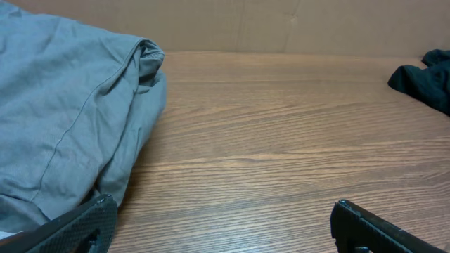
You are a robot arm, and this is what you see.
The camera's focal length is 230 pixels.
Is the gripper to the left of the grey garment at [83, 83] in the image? Nope.
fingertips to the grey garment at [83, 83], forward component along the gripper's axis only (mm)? 130 mm.
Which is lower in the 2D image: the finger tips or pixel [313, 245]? Pixel [313, 245].
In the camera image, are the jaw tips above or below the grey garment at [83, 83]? Below.
